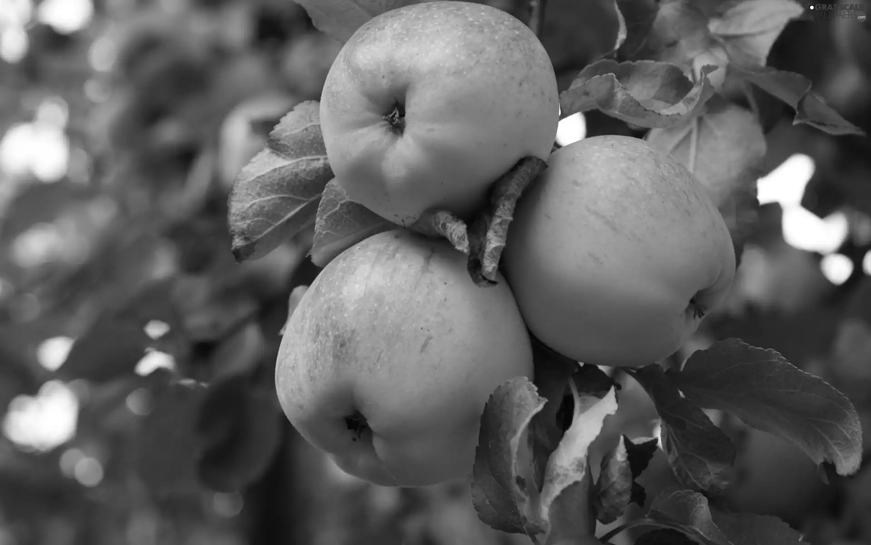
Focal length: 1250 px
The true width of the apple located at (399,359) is 2.9 inches.
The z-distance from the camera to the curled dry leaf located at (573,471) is 13.4 inches.
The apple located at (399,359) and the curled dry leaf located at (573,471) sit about 2.4 inches from each other.
